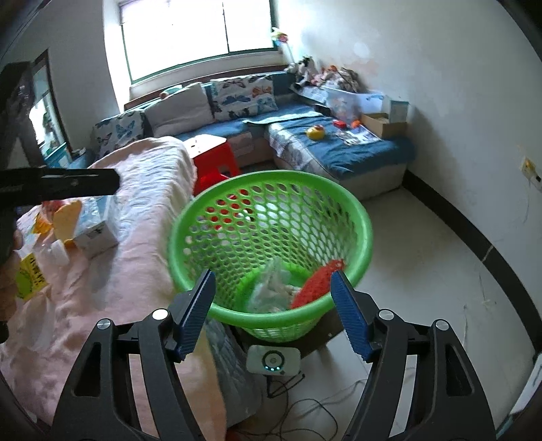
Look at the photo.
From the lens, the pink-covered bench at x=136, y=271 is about 189 millimetres away.
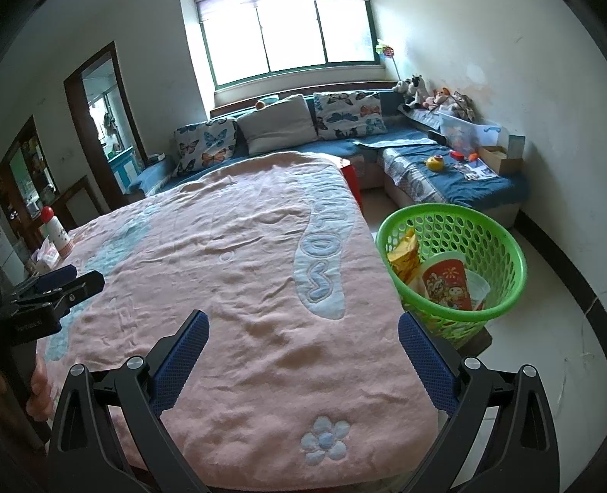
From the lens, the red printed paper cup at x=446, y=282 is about 312 millimetres away.
